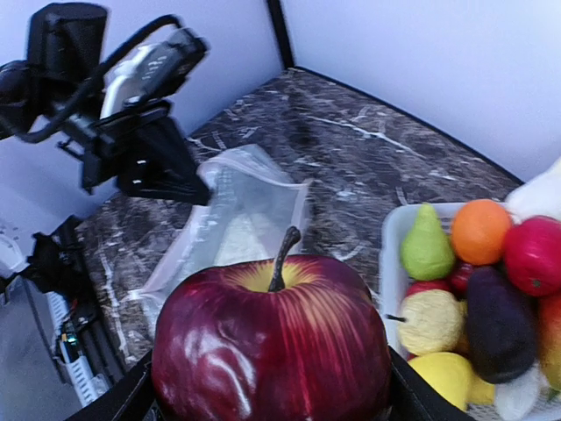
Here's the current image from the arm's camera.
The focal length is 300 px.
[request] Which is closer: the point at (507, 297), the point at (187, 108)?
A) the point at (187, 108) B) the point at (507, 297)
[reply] B
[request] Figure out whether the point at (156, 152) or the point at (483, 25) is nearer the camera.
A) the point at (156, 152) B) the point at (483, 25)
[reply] A
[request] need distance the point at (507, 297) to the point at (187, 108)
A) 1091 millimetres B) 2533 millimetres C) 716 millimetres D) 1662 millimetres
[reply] C
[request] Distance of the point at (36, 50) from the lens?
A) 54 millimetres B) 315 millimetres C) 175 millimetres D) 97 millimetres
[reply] C
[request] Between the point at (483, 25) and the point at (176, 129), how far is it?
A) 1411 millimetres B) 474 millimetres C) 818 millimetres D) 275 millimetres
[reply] B
